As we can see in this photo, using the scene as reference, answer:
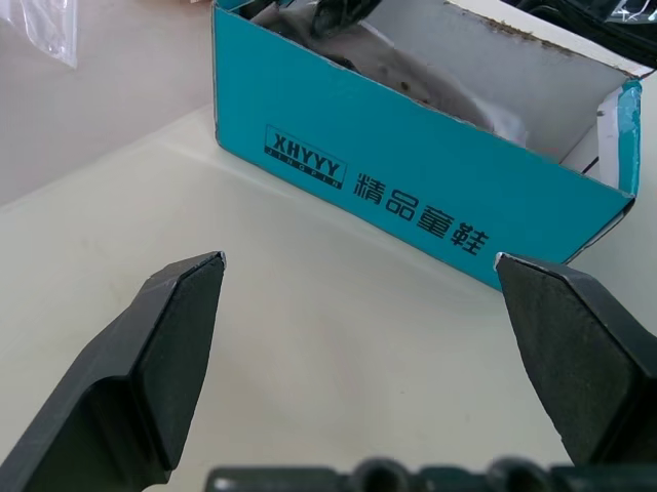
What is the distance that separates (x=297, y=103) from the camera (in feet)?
0.704

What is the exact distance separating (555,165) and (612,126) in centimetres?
8.6

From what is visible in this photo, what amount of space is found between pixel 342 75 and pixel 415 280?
124mm

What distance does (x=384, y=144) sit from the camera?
208mm

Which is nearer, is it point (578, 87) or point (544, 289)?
point (544, 289)

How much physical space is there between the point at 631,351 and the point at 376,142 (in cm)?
16.6

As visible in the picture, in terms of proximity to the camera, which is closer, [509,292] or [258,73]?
[509,292]

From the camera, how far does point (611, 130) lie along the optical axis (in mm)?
225

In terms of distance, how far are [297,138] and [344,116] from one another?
0.120ft

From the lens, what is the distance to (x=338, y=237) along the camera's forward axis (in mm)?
254

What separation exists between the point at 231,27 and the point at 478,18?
0.180 meters

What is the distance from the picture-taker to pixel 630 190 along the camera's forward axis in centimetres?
17.7

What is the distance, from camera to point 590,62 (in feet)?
0.867

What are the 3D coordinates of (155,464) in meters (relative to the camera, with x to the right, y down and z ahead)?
(-0.029, 0.037, 0.067)

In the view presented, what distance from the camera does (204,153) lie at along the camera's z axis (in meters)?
0.274

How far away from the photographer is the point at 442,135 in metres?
0.190

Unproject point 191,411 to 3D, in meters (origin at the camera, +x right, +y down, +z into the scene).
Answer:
(-0.026, 0.031, 0.077)

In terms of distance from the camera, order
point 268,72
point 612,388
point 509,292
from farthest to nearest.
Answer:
point 268,72
point 509,292
point 612,388

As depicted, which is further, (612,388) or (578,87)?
(578,87)

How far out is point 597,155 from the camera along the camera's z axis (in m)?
0.236

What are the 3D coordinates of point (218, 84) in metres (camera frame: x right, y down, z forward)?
(-0.064, -0.095, 0.231)

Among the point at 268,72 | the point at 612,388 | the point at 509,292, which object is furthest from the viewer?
the point at 268,72

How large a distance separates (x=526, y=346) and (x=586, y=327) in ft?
0.069
